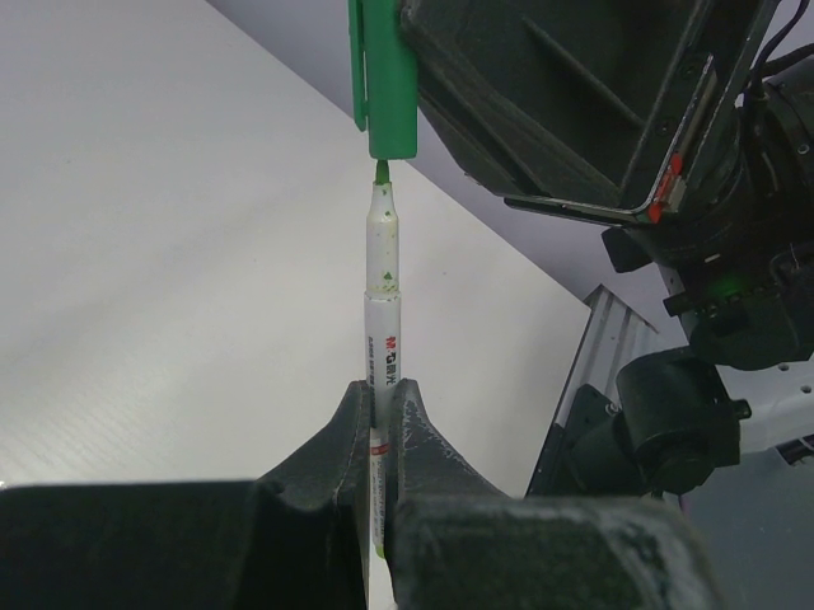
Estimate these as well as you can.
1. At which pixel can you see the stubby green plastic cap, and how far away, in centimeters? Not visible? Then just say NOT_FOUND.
x=382, y=76, 10.6 cm
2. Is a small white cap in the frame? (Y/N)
N
